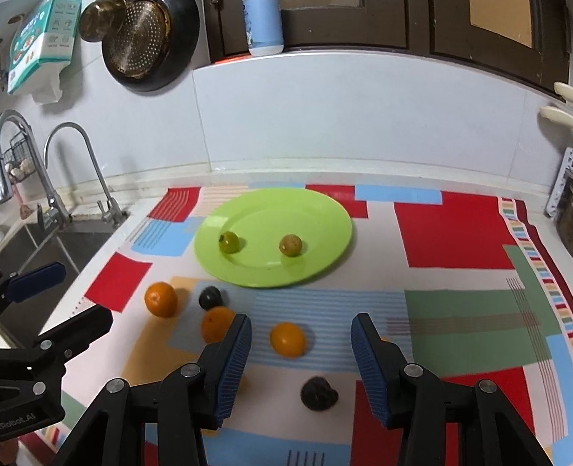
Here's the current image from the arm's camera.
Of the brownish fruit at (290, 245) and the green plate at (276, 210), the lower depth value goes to the brownish fruit.
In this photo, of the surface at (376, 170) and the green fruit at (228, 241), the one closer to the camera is the green fruit at (228, 241).
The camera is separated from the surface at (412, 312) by 245mm.
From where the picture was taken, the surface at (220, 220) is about 392mm away.
